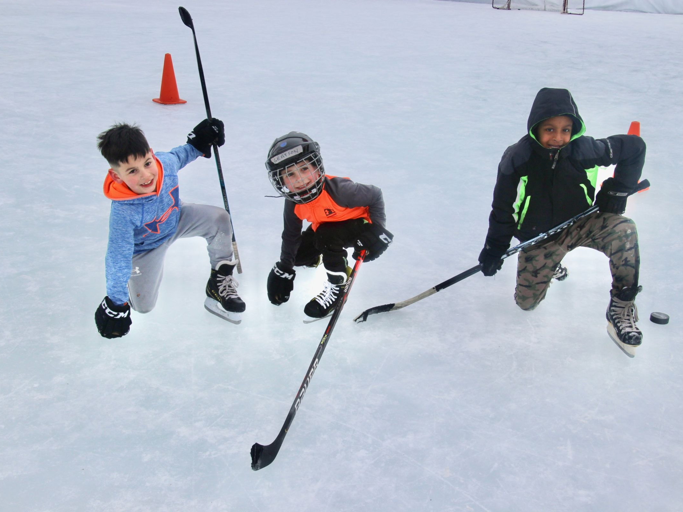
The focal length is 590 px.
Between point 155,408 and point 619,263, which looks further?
point 619,263

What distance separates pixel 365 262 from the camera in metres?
2.43

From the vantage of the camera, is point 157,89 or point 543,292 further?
point 157,89

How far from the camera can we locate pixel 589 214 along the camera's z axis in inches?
81.5

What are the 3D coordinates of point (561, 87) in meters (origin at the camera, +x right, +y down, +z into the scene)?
(1.89, -1.45, 5.05)

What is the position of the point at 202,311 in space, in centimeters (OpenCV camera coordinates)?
(-49, 19, 209)

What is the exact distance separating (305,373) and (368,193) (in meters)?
0.71

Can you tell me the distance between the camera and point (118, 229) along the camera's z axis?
187 cm

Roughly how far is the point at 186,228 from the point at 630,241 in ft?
5.09

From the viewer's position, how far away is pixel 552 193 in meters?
2.02

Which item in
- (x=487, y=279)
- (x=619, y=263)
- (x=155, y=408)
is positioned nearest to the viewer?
(x=155, y=408)

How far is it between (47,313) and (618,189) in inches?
77.4

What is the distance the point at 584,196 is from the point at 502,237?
1.08ft

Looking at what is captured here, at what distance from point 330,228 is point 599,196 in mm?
960

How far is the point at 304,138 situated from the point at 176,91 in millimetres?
2855

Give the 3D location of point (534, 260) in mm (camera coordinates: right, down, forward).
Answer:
(678, 16, 2061)

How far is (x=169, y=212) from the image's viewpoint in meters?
2.07

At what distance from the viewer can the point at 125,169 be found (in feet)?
5.97

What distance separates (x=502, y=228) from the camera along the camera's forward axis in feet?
6.54

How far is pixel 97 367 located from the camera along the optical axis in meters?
1.79

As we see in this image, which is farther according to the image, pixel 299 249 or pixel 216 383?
pixel 299 249

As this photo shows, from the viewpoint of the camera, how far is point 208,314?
2.08 m

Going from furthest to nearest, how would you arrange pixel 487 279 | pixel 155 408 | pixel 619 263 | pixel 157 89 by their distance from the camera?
pixel 157 89 > pixel 487 279 > pixel 619 263 > pixel 155 408
